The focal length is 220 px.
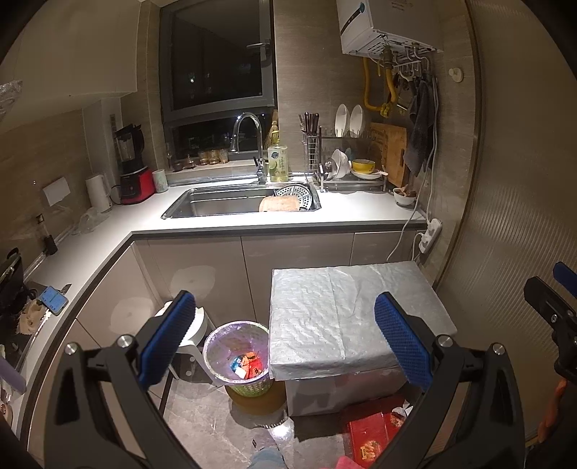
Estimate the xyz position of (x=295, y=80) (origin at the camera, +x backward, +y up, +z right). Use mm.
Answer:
(-1024, 860, 58)

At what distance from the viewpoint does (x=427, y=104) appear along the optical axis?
0.609 m

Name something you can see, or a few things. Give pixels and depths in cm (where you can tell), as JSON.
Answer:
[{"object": "white stool", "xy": [194, 327]}, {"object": "sink", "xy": [234, 204], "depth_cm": 128.0}, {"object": "green mesh trash bin", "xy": [242, 360]}, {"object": "L-shaped white counter", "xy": [252, 224], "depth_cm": 83.1}, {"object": "foil-covered box", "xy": [345, 317], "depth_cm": 61.9}, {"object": "phone", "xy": [53, 298]}]

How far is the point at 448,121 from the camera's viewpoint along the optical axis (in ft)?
1.899

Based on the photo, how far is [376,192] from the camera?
1072 millimetres

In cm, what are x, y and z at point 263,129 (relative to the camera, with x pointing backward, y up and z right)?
(-125.8, 64.7, -13.3)

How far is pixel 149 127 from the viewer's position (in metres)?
1.119

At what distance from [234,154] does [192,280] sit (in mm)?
865

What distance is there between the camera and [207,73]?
1.113 metres

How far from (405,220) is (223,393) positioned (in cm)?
128.2

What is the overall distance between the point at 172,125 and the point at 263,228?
1113 millimetres

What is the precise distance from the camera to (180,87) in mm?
1160

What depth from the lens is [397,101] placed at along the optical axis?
0.780 meters

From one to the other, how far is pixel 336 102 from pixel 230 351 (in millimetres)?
1360

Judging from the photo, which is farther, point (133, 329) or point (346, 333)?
point (133, 329)

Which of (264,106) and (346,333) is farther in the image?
(264,106)

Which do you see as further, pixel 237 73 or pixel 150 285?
pixel 237 73

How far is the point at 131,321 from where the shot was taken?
775mm
